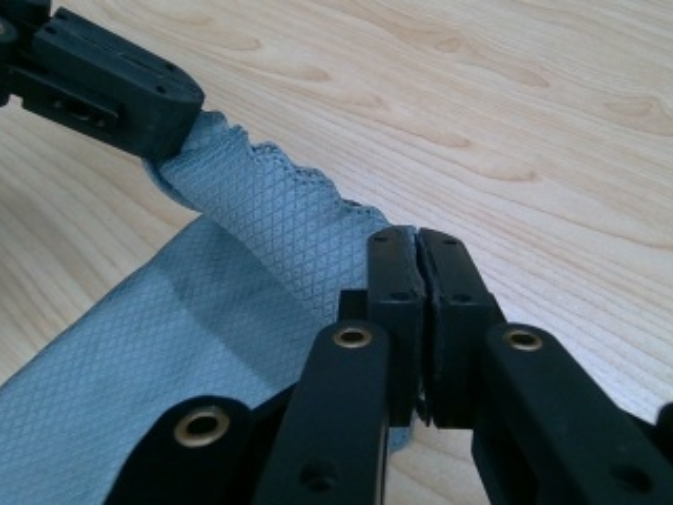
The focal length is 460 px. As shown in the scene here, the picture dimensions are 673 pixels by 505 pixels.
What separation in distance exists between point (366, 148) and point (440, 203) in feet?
0.149

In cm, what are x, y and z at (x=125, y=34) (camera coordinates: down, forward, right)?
(-12.8, 27.8, -12.4)

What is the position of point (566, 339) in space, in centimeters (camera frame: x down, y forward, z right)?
(3.1, 15.7, 8.2)

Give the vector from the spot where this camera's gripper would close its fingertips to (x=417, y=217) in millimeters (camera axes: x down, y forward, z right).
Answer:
(-23, 79, 16)

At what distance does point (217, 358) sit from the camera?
0.170m

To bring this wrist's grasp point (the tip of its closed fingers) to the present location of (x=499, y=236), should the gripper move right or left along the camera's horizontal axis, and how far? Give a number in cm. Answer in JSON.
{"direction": "right", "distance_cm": 4.8}

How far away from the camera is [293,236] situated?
12.0 cm

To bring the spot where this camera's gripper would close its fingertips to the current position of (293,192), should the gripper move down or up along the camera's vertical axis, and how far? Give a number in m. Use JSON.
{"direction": "up", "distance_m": 0.025}

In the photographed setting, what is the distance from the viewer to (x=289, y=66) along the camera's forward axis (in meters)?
0.249

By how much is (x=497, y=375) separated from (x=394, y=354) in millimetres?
18

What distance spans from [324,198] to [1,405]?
13.4 cm

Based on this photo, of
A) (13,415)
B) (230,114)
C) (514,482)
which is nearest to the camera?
(514,482)

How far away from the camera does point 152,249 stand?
198 mm

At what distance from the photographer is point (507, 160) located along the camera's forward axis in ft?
0.655

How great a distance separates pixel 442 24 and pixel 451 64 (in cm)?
3.5

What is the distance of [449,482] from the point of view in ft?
0.456

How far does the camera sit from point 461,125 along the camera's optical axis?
0.214 metres

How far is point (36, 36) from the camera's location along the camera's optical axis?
110mm

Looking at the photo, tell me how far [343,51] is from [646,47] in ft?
0.529

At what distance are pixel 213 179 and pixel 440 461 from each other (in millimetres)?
110

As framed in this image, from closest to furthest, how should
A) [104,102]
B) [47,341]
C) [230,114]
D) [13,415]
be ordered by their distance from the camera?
[104,102], [13,415], [47,341], [230,114]

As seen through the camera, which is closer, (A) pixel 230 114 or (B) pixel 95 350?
(B) pixel 95 350

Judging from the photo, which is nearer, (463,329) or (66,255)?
(463,329)

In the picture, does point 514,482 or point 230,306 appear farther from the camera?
point 230,306

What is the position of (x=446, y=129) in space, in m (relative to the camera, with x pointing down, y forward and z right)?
(-0.058, 0.213, 0.053)

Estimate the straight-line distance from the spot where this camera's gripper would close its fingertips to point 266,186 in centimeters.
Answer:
4.7

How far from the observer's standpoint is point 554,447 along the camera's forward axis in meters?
0.050
